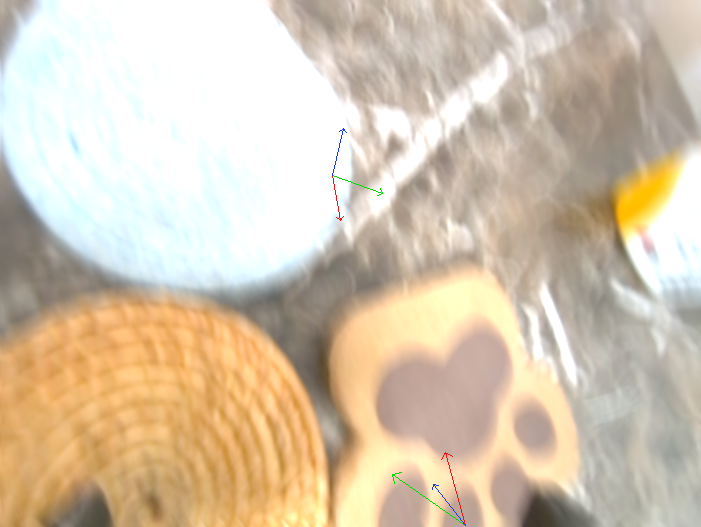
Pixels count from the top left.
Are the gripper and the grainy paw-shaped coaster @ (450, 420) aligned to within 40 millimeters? no
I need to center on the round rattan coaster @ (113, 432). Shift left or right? left
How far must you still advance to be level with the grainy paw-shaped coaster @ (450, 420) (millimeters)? approx. 55 millimeters
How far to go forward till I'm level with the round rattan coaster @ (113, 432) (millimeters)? approx. 21 millimeters
